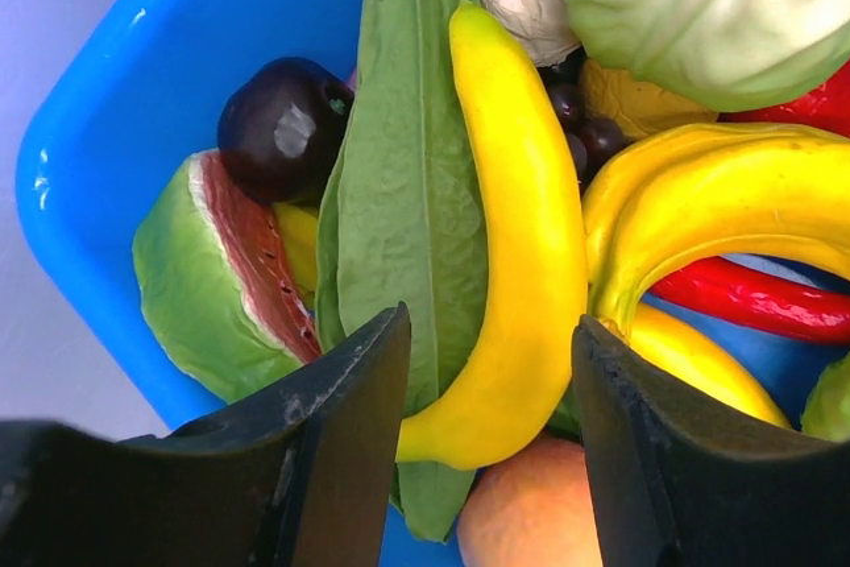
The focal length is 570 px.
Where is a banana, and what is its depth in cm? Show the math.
Pixel: (480, 422)
Opposite edges: (481, 466), (530, 61)
Size in pixels = sqrt((530 - 481)^2 + (466 - 61)^2) = 408 px
Actual size: about 13.3 cm
Depth = focal length * actual size / size in pixels = 570 * 13.3 / 408 = 18.6 cm
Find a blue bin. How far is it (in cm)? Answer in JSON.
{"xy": [236, 0], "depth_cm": 20.9}
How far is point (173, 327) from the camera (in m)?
0.199
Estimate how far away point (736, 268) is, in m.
0.243
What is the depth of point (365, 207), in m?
0.195
